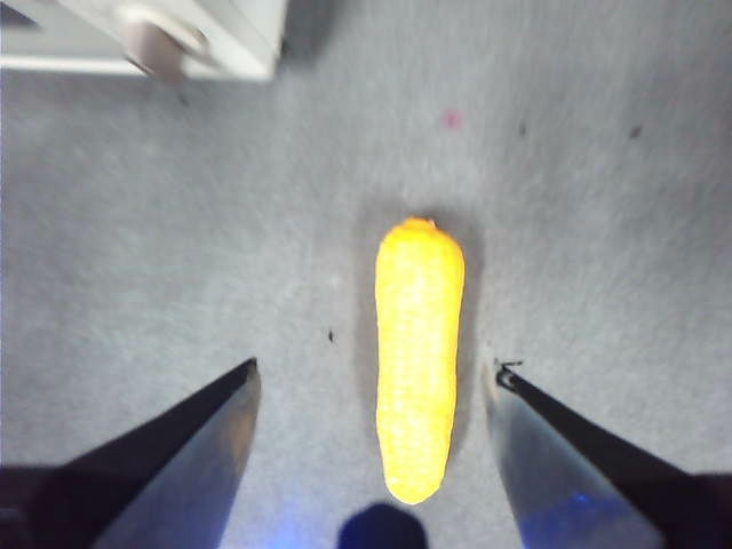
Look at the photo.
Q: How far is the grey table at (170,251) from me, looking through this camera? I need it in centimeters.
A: 30.6 cm.
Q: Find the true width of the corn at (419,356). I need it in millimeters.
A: About 38 mm, judging by the image.
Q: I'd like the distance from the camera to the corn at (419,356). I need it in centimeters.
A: Approximately 24.0 cm.
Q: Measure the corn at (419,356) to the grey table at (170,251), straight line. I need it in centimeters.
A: Around 16.4 cm, point to point.
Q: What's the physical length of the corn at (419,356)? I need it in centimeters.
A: It's 13.7 cm long.
